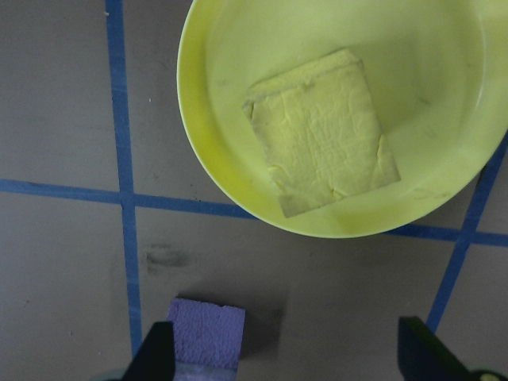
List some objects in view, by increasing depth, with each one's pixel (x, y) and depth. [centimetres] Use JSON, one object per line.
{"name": "yellow square cloth", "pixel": [316, 124], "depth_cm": 16.9}
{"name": "yellow plate", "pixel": [436, 71], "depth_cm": 21.0}
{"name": "purple block", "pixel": [207, 334], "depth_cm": 26.8}

